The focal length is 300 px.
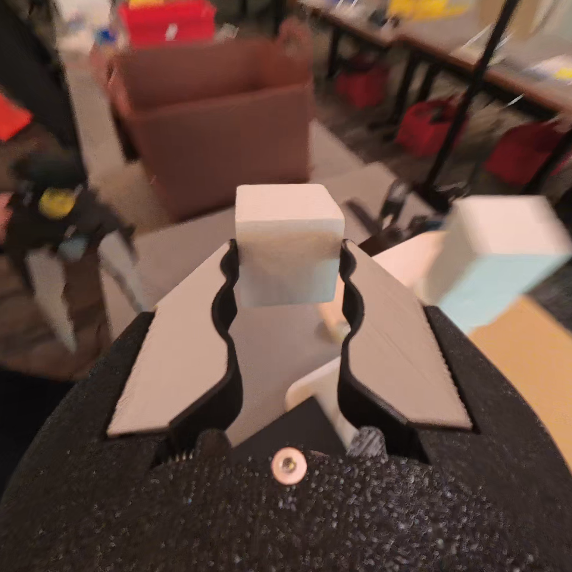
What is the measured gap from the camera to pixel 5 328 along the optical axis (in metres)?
1.423

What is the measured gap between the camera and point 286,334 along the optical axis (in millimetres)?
556

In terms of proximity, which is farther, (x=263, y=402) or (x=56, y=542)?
(x=263, y=402)

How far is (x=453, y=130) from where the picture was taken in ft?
4.736

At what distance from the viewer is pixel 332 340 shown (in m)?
0.550

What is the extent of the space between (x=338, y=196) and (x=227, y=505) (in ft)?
2.576

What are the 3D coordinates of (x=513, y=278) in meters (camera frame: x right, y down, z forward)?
(0.152, -0.006, 0.196)

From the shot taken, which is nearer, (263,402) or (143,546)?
(143,546)

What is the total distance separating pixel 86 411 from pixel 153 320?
0.029 metres

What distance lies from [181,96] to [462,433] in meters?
0.995

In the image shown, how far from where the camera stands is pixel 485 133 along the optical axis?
2.447 m

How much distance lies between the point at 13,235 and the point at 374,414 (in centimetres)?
35.1

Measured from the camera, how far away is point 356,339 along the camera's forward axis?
8.3 centimetres

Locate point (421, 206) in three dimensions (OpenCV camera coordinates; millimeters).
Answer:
(348, -204, 753)

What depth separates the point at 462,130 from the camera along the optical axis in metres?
2.303

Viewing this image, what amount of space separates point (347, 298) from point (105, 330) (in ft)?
5.209

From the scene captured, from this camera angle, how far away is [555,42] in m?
1.628

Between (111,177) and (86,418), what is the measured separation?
98.0 centimetres

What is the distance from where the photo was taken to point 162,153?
608 millimetres

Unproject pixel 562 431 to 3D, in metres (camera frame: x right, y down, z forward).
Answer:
(0.275, 0.143, 0.298)
